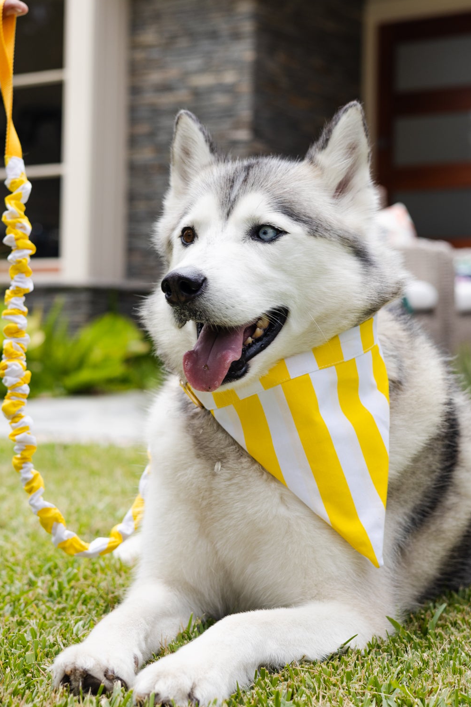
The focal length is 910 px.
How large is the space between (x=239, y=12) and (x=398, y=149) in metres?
2.56

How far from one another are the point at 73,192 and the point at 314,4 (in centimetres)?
316

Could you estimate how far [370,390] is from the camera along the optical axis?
6.90ft

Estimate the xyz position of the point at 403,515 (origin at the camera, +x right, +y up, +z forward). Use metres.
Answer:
(0.41, -0.39, 2.22)

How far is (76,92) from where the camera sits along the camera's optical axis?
8865 mm

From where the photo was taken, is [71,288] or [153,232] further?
[71,288]

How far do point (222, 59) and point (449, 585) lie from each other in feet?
23.6

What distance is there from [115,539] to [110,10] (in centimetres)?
782

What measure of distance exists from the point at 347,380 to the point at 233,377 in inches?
11.0

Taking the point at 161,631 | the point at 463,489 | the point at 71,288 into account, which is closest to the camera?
the point at 161,631

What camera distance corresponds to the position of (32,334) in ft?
24.5

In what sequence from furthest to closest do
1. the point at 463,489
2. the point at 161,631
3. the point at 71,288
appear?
the point at 71,288
the point at 463,489
the point at 161,631

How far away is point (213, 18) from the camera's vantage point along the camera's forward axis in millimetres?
8731

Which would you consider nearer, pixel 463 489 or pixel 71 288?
pixel 463 489

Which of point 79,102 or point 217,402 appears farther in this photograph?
point 79,102

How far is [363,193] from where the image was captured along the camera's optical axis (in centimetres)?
223

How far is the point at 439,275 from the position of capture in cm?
621

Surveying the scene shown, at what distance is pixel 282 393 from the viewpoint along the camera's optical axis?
209 centimetres

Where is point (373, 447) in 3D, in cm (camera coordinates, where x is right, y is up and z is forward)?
(32, -21, 209)

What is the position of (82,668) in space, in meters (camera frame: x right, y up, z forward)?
(-0.28, -0.58, 1.67)

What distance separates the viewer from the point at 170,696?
62.2 inches

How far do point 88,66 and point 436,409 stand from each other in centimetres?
741

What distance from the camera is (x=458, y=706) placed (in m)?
1.64
